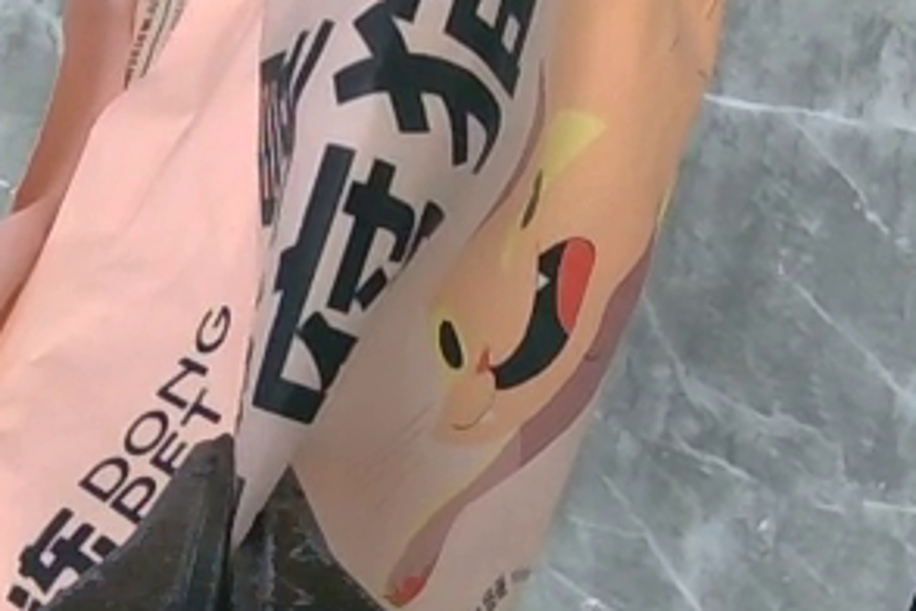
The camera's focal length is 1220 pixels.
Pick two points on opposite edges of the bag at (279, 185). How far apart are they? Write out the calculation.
Real span ≈ 11.5 cm
Edge pixels: (65, 50), (597, 387)
Span in pixels = √((597 − 65)² + (387 − 50)²) = 630 px
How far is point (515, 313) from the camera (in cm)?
18.1
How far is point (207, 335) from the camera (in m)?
0.175
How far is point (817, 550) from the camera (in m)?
0.280
